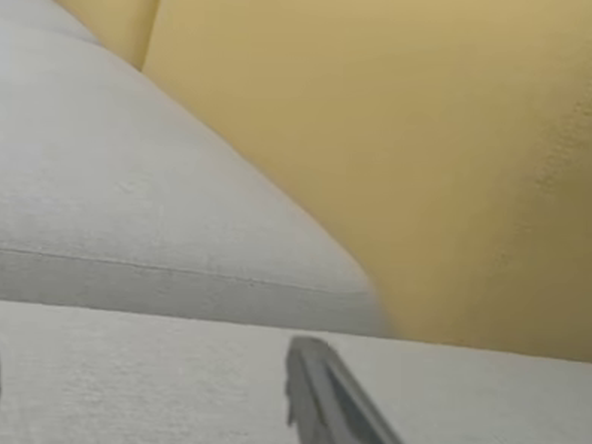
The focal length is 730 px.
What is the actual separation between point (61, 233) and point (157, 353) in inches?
9.30

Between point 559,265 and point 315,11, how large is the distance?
0.492 metres

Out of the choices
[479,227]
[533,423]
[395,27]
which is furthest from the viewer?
[395,27]

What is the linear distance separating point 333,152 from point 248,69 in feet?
1.008

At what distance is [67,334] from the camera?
1.173 ft

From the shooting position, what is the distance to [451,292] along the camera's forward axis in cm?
75.0

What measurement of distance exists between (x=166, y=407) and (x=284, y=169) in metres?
0.715

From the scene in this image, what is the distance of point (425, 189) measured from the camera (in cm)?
78.6

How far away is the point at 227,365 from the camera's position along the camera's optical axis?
38.2 cm

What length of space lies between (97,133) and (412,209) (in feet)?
1.113

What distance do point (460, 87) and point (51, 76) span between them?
1.697ft

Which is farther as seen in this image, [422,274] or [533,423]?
[422,274]

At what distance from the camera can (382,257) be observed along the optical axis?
2.692ft

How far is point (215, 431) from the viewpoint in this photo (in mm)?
316

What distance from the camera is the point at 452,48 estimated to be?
80.2cm

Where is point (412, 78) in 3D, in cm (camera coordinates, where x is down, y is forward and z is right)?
(-15.2, 84.4, 12.0)

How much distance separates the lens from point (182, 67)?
1.397m

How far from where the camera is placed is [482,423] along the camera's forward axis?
1.375 ft

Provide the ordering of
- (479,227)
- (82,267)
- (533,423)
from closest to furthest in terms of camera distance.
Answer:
(533,423) < (82,267) < (479,227)

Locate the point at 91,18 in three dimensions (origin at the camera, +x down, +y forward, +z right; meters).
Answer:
(-0.549, 1.955, -0.544)

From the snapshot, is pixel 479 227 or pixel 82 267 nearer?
pixel 82 267

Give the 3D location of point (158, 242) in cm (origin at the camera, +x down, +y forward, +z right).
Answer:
(1.7, 61.4, -11.5)
